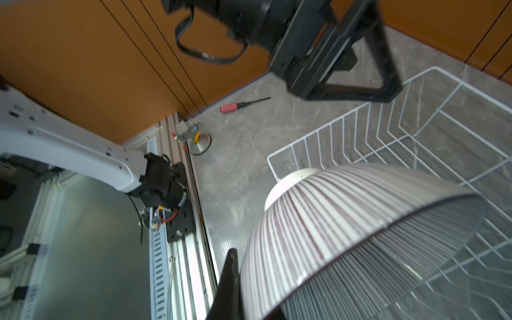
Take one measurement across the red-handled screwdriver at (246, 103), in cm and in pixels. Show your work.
Real size ≈ 16.1 cm
Edges: (220, 110), (270, 97)
Size in the image = √((270 − 220)² + (110 − 97)²) = 52 px
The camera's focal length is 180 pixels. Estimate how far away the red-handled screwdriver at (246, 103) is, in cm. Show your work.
Distance from the camera = focal length × real size ÷ size in the image = 180 × 16.1 ÷ 52 = 55.7 cm
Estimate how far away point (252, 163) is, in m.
0.461
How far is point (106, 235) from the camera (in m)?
0.488
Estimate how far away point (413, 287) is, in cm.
10.3
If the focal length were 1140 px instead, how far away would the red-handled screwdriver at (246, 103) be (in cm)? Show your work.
Distance from the camera = focal length × real size ÷ size in the image = 1140 × 16.1 ÷ 52 = 353.0 cm
